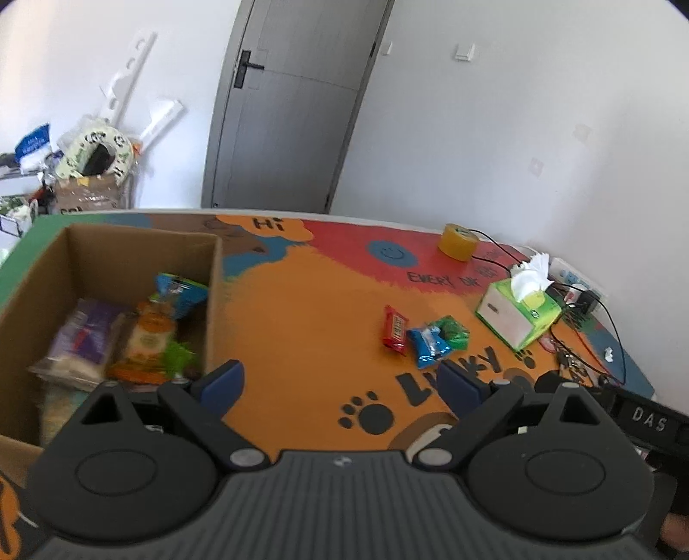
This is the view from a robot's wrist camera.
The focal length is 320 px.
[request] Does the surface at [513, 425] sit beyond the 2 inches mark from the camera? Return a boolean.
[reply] True
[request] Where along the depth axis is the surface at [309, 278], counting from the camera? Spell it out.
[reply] Seventeen inches.
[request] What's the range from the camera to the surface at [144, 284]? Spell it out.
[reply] Ten inches.
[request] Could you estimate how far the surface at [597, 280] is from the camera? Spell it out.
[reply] Twenty-six inches.
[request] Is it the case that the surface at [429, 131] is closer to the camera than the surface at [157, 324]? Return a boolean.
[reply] False
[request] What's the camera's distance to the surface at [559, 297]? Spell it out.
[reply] Twenty-six inches.
